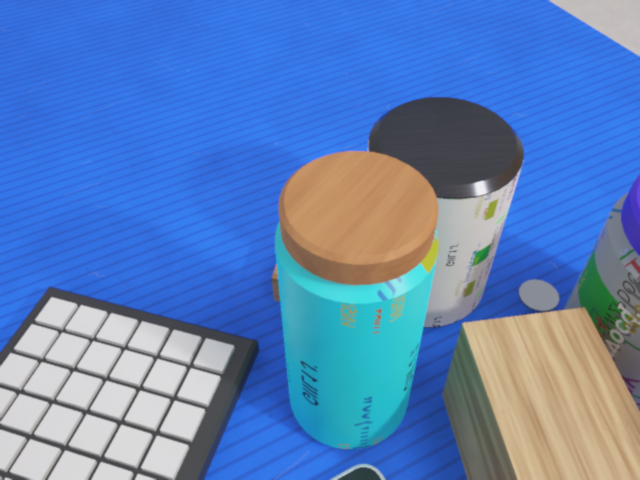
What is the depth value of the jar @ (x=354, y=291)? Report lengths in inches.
8.4 inches
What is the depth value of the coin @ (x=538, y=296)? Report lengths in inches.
14.5 inches
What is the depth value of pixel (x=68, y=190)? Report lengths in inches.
17.1 inches
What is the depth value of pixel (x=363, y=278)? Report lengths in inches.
8.1 inches
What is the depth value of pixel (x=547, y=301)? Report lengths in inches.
14.4 inches
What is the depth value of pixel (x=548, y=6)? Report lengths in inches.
23.7 inches
